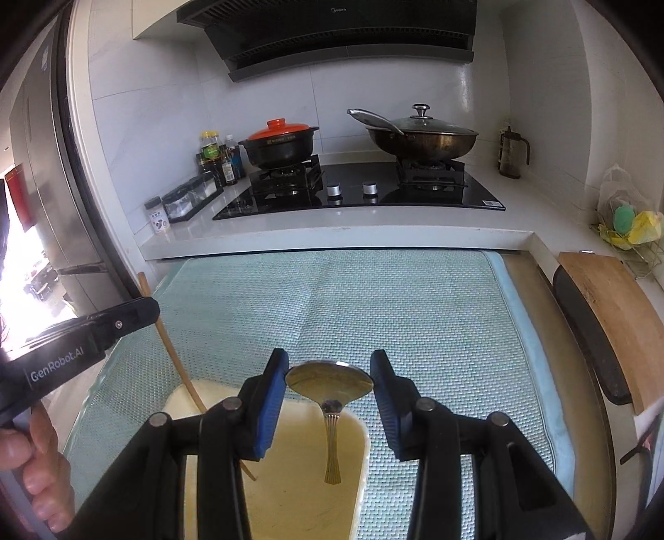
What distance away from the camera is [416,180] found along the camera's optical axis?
0.613 m

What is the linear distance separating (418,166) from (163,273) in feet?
2.672

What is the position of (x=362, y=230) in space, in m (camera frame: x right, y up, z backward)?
(0.067, 0.112, -0.488)

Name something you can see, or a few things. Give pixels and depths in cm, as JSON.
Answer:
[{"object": "cream tray", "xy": [291, 478], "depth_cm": 20.9}, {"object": "metal spoon", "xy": [330, 380], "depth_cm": 10.9}]

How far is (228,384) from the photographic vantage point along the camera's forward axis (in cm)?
31.8

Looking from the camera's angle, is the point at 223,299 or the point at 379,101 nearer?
the point at 223,299

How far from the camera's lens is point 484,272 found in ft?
1.350

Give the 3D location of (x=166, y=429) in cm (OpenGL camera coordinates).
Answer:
(-5.1, -4.5, -5.9)

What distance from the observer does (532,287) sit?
36.6 cm

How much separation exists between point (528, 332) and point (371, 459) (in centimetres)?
29.7

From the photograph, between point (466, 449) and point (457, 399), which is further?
point (457, 399)

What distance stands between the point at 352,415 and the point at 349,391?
0.178 ft

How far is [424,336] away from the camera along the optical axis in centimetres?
33.9

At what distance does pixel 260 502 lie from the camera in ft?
0.627

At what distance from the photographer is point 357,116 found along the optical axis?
0.370m

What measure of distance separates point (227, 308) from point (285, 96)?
853 mm

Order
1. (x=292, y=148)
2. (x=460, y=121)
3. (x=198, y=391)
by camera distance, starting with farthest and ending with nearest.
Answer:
(x=460, y=121) > (x=292, y=148) > (x=198, y=391)

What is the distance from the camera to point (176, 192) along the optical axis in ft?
2.151
